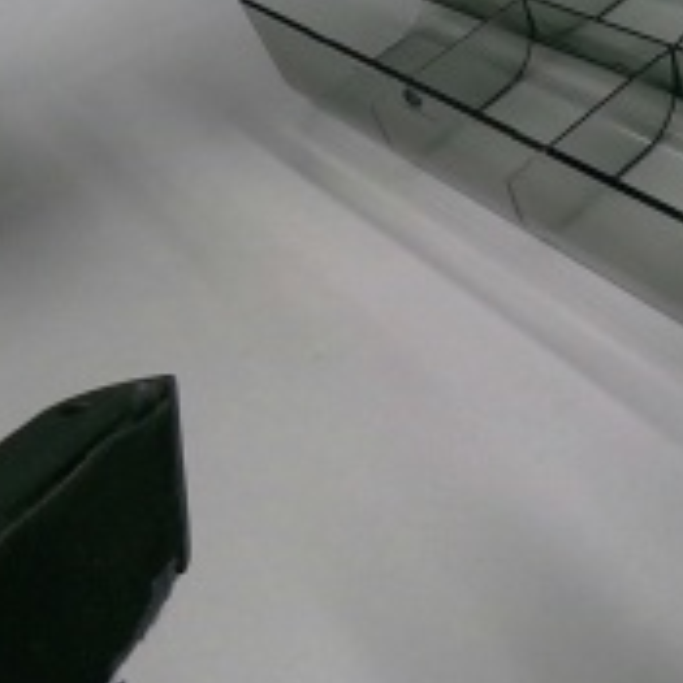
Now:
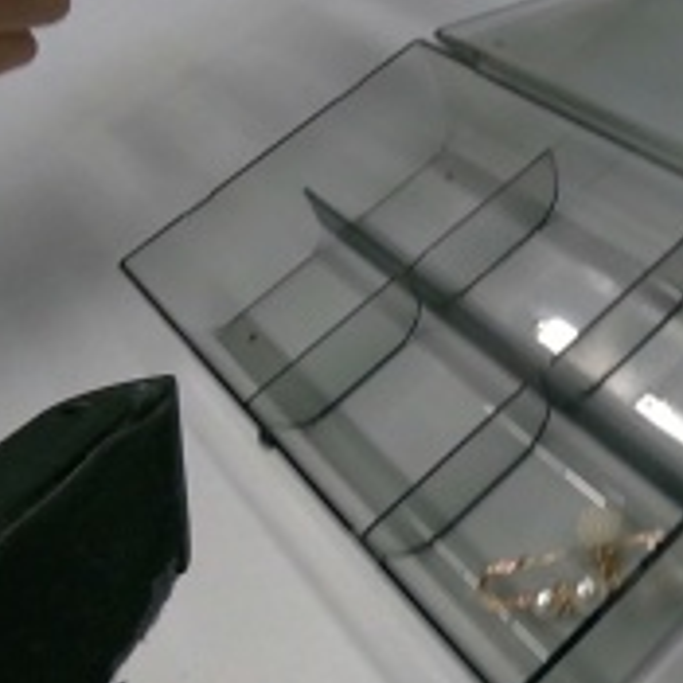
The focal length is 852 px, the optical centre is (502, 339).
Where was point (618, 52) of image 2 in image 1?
out of view
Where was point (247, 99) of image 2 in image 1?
out of view
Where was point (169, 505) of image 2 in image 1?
on the gripper
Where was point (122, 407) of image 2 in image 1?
on the gripper
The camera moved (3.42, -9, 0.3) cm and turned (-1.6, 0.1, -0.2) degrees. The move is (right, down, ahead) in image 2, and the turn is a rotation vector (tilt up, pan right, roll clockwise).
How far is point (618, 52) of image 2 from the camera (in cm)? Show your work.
Match in image 1: out of view, so can't triangulate
Depth by eye ≈ 32.5 cm
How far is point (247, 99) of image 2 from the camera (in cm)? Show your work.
Match in image 1: out of view, so can't triangulate
Depth by eye ≈ 37.3 cm
